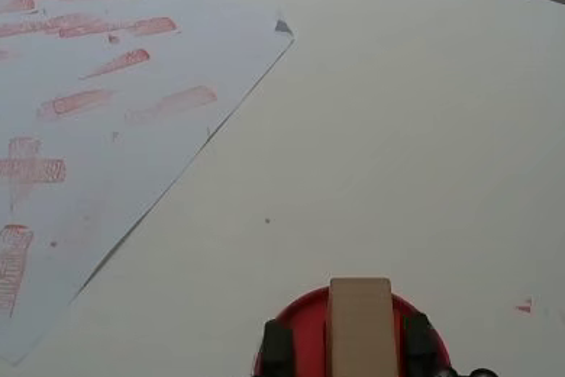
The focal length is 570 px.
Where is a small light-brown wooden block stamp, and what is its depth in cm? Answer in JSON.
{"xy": [362, 322], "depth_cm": 15.8}
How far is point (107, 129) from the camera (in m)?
0.25
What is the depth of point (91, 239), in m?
0.22
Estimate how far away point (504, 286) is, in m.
0.22
